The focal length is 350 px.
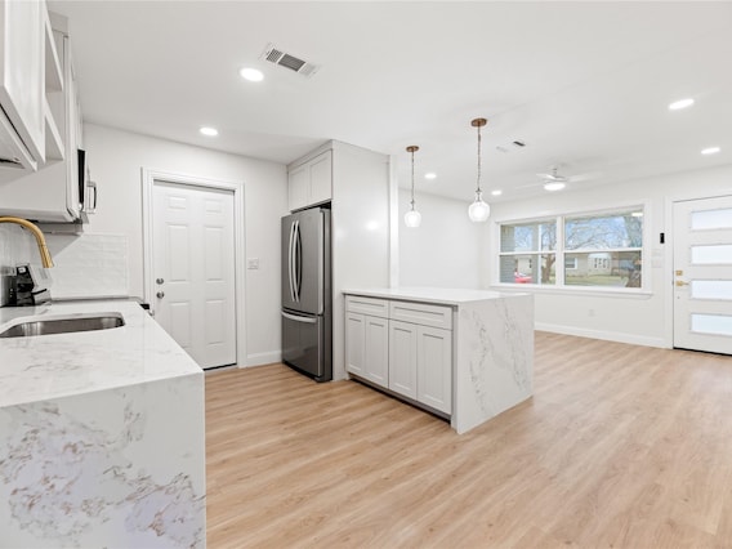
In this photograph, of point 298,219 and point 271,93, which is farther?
point 298,219

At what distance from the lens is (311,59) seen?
225 cm

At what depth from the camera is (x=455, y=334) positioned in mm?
2439

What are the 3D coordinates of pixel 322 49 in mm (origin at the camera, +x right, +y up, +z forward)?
(-263, 1379, 2148)

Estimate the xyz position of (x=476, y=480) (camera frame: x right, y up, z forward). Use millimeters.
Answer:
(602, -1120, 1893)

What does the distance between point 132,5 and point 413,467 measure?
9.51 ft

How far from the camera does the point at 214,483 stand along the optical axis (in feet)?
6.14

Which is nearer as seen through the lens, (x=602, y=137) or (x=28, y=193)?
(x=28, y=193)

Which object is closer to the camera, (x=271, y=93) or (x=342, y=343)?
(x=271, y=93)

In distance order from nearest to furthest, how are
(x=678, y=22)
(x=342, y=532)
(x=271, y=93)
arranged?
(x=342, y=532)
(x=678, y=22)
(x=271, y=93)

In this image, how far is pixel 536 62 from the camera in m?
2.25

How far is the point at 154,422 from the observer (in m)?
0.70

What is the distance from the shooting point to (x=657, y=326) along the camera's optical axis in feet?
15.9

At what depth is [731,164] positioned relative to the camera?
4.31 meters

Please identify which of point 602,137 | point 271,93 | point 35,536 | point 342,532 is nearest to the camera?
point 35,536

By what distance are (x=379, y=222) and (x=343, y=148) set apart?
872 millimetres

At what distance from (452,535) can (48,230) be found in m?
3.48

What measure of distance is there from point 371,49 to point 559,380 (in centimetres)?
340

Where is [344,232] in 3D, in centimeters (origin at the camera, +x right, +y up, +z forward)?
(-22, 44, 365)

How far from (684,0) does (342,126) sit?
2377mm

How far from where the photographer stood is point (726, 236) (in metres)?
4.32

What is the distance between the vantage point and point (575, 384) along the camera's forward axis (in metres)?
3.38

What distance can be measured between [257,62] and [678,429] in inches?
151
